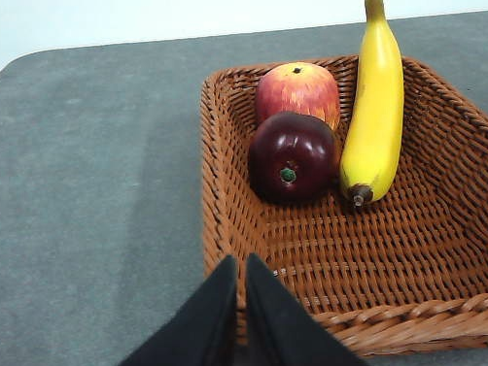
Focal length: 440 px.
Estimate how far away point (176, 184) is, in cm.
36.2
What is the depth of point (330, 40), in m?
0.65
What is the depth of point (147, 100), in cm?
50.6
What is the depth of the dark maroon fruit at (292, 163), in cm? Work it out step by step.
Real size ≈ 6.1 cm
Endpoints: (292, 113), (292, 202)
Size in pixels = 202 - 113 = 89 px
Depth = focal length × real size / size in pixels = 440 × 6.1 / 89 = 30.2 cm
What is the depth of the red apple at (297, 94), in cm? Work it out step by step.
Real size ≈ 6.4 cm
Endpoints: (256, 91), (338, 97)
Size in pixels = √((338 - 256)² + (97 - 91)²) = 82 px
Depth = focal length × real size / size in pixels = 440 × 6.4 / 82 = 34.3 cm
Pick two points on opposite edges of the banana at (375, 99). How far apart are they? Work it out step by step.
Real size ≈ 3.7 cm
Endpoints: (354, 96), (403, 104)
Size in pixels = √((403 - 354)² + (104 - 96)²) = 50 px
